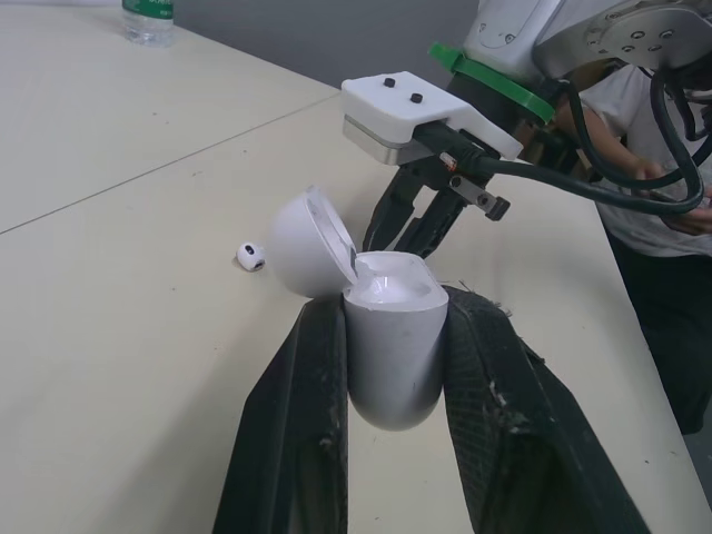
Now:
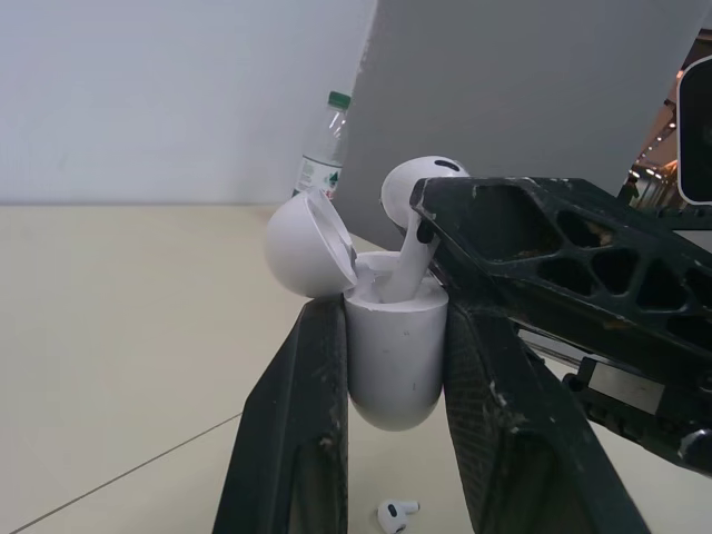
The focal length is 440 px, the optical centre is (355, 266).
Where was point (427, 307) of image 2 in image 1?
moved
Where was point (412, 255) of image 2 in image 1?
moved
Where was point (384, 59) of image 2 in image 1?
out of view
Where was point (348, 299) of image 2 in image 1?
moved
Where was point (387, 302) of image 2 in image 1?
moved
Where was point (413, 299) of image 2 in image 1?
moved
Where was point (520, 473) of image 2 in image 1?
on the gripper
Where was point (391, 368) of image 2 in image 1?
moved
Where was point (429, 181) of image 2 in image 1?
moved
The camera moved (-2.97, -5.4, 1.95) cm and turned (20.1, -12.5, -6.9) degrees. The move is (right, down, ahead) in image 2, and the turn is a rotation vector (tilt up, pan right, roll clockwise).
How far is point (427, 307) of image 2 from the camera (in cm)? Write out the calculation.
Same point in image 1: it moved, so can't triangulate
Estimated depth ≈ 7.7 cm
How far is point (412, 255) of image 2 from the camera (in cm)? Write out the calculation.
Same point in image 1: it moved, so can't triangulate
Estimated depth ≈ 8.0 cm
